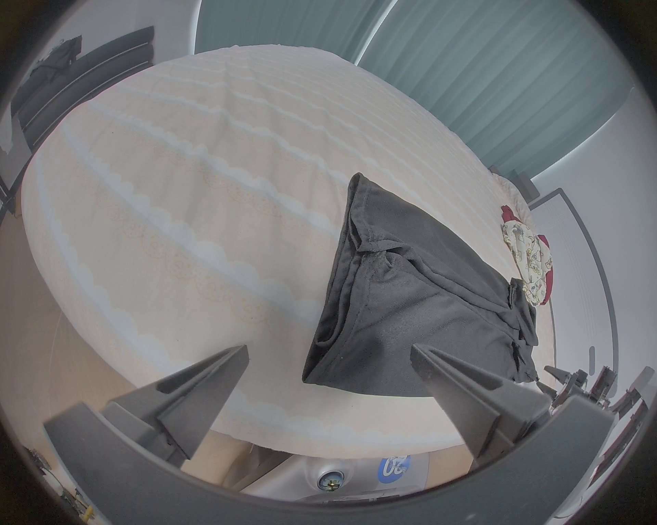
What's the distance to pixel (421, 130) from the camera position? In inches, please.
About 18.1 inches

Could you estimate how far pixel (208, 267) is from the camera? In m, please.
About 0.111 metres

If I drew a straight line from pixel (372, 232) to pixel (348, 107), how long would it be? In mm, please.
About 340 millimetres

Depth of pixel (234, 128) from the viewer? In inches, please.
About 6.6 inches

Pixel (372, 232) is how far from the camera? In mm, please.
About 161 millimetres

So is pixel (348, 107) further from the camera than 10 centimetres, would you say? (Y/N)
Y

